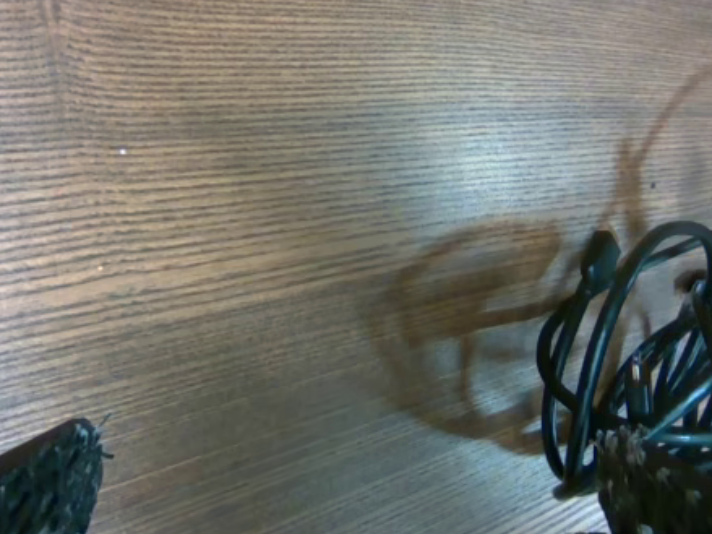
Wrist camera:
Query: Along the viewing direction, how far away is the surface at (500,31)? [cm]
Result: around 21 centimeters
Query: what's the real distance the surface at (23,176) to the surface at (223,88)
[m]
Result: around 0.06 meters
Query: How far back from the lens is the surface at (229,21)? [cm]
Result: around 16 centimeters
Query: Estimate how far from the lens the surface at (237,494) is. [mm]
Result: around 174 millimeters
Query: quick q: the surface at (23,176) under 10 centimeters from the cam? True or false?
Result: false
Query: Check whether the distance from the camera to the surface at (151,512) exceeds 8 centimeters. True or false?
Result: true
